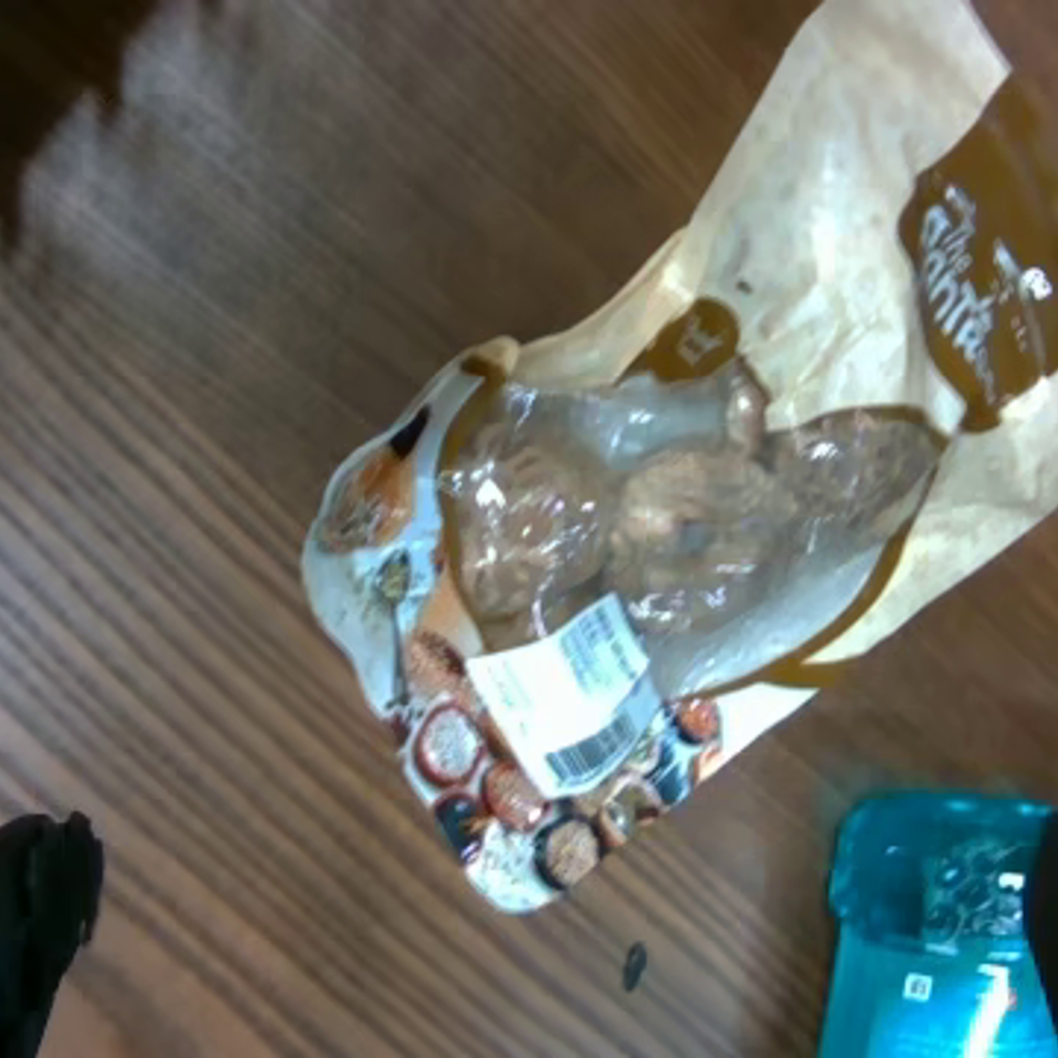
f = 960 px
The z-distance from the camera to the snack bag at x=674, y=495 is 215 millimetres.
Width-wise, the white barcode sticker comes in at 37 millimetres.
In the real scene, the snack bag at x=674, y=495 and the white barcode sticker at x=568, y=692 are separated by 51 millimetres, point to point.
